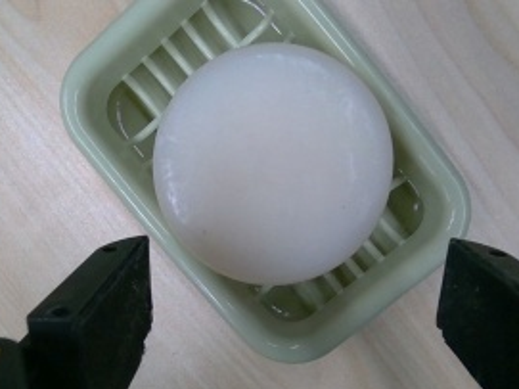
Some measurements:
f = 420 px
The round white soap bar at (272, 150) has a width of 6.2 centimetres.
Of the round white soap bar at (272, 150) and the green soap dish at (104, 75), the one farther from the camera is the green soap dish.
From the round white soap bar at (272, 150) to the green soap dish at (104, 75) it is 6.4 centimetres.
